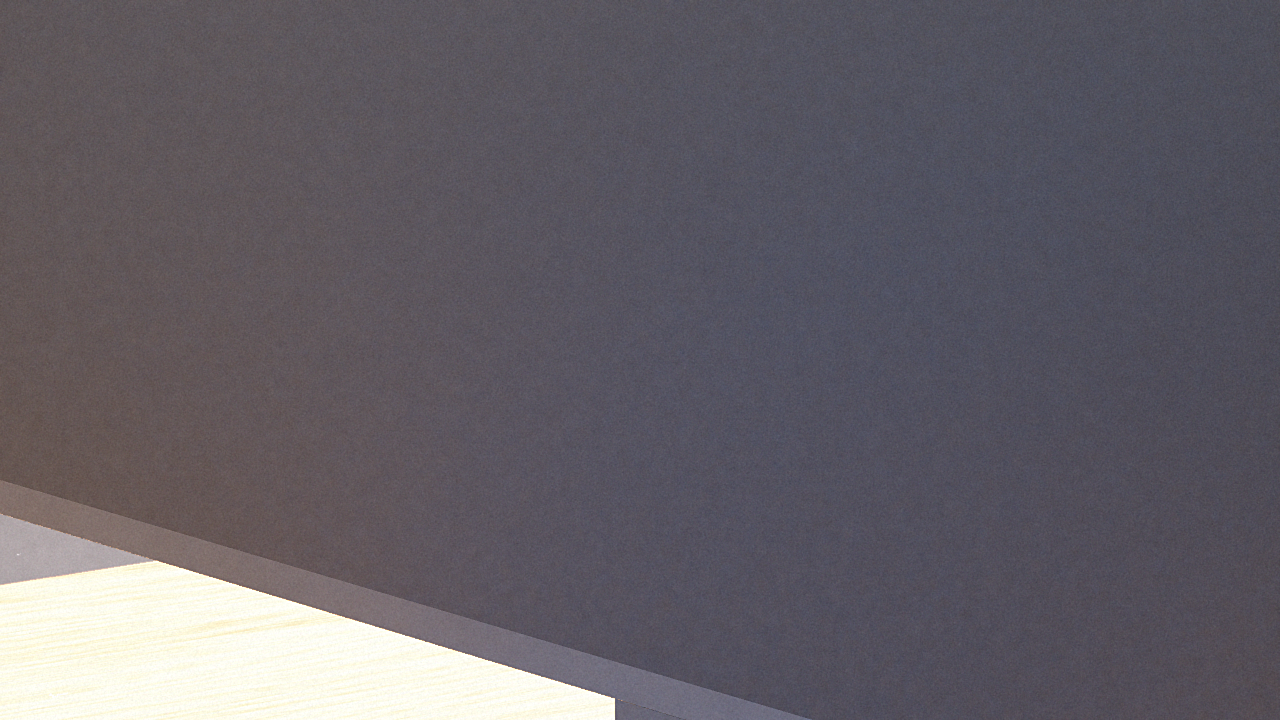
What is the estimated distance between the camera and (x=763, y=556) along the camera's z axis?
0.572 metres

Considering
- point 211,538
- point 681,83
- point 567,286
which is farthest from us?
point 211,538

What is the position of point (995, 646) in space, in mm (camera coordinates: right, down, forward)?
(75, 61, 556)

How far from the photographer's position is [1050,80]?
19.34 inches

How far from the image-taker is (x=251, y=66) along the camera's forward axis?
0.571m

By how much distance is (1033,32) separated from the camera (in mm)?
488

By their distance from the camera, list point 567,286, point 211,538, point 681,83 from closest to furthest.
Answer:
point 681,83 → point 567,286 → point 211,538

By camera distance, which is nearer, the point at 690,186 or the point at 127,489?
the point at 690,186

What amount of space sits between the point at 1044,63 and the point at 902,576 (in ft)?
0.407

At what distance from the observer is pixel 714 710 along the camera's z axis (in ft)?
1.965

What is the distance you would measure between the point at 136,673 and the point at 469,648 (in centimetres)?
23.2

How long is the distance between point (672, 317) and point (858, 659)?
8.8cm

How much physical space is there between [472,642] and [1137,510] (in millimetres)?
173

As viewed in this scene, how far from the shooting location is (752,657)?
23.08 inches

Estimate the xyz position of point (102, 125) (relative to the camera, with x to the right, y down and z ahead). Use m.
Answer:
(-0.122, -0.053, 0.597)

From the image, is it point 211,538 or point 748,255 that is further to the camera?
point 211,538

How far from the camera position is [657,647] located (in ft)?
1.959

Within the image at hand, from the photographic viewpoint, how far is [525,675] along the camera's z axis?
0.825 meters

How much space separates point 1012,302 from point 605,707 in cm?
32.9

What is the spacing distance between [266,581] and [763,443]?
14.9 cm

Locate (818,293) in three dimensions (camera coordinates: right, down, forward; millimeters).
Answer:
(36, -14, 535)

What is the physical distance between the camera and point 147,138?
1.944ft
